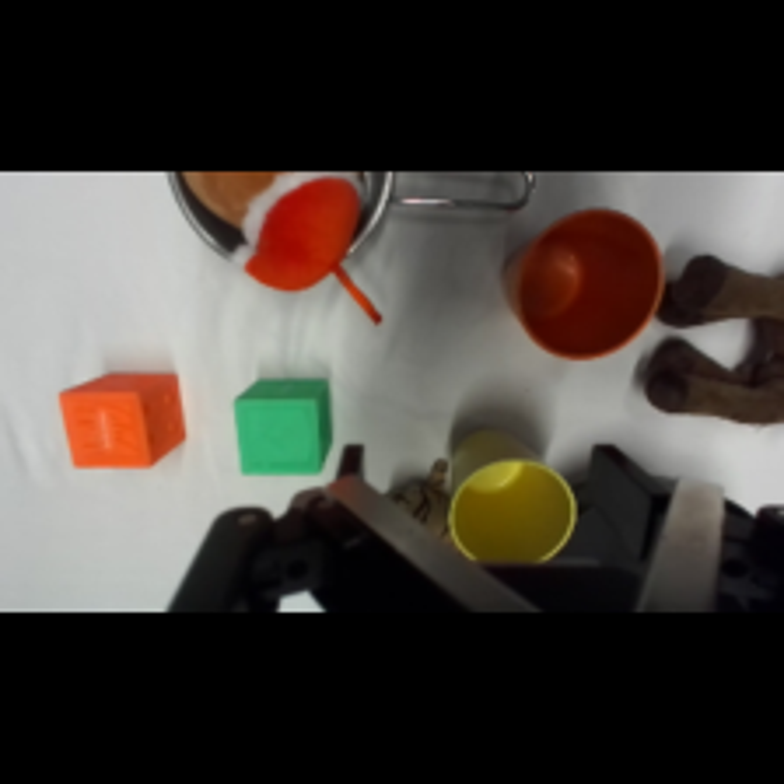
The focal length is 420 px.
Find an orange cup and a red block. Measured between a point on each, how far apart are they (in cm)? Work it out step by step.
Orange cup: at (586, 281), depth ≈ 30.2 cm
Red block: at (120, 421), depth ≈ 29.5 cm
Offset across the image ≈ 34.2 cm
Depth offset = 30.2 - 29.5 = 0.7 cm
Distance = √(offset across the image² + depth offset²) = √(34.2² + 0.7²) = 34.2 cm
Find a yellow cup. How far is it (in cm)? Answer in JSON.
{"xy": [512, 516], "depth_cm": 32.4}
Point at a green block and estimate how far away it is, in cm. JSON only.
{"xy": [281, 425], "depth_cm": 29.5}
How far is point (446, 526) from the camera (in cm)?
33.3
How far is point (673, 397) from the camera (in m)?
0.29
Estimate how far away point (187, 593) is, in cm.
7.8
